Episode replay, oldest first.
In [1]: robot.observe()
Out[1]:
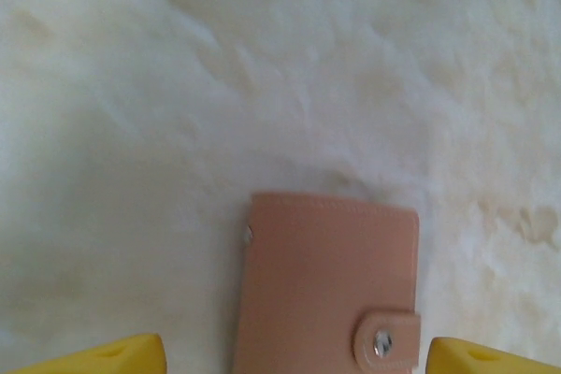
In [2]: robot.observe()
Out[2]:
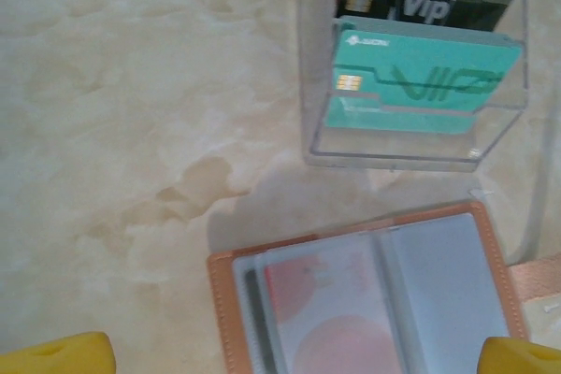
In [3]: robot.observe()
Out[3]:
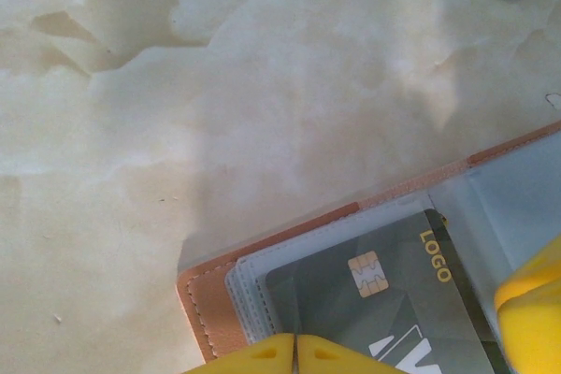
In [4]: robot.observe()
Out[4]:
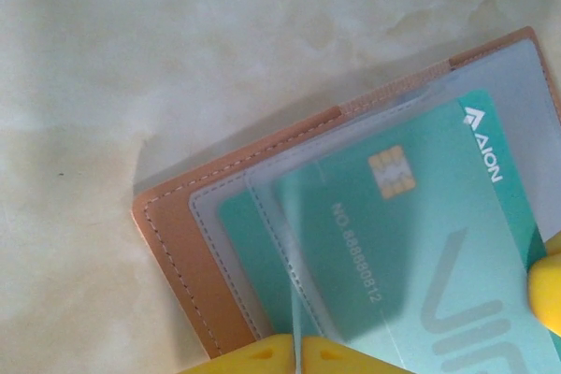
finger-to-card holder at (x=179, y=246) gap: 4 cm
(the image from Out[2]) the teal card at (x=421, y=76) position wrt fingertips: right: 6 cm, up: 6 cm, forward: 12 cm
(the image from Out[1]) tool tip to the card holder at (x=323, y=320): 3 cm
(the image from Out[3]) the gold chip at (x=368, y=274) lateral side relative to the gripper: right
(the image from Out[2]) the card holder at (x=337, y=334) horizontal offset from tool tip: right: 2 cm
